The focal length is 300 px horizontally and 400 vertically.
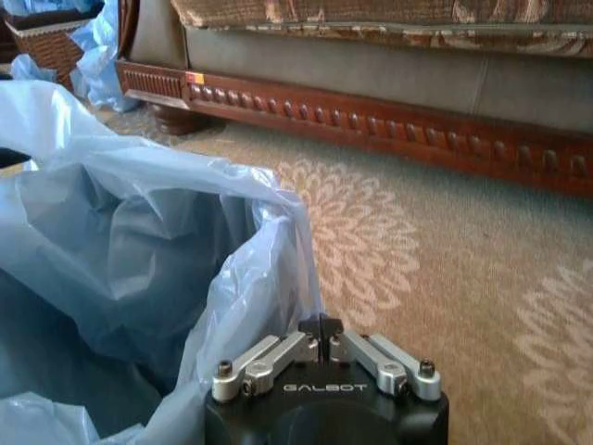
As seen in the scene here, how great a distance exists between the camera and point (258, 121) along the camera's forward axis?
0.760 metres

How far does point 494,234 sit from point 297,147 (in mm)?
498

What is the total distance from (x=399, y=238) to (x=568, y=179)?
0.295m

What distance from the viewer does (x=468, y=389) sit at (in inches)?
15.67

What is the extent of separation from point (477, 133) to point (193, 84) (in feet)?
2.194

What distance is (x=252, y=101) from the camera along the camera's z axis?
734 millimetres

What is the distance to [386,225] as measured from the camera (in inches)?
24.56

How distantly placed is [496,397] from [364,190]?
1.340ft

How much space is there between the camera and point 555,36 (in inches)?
15.74

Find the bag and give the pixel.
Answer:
(168,268)

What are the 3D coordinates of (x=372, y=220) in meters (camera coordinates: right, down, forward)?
(0.154, -0.012, 0.637)

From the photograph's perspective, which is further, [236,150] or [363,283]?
[236,150]

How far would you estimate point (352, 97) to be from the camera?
63.6 centimetres

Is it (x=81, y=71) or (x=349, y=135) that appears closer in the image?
(x=349, y=135)

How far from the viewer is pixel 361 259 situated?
56.4 centimetres

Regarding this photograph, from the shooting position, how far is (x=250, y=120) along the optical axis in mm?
765

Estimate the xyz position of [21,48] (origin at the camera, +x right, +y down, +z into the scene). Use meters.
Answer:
(-1.002, -0.485, 1.085)
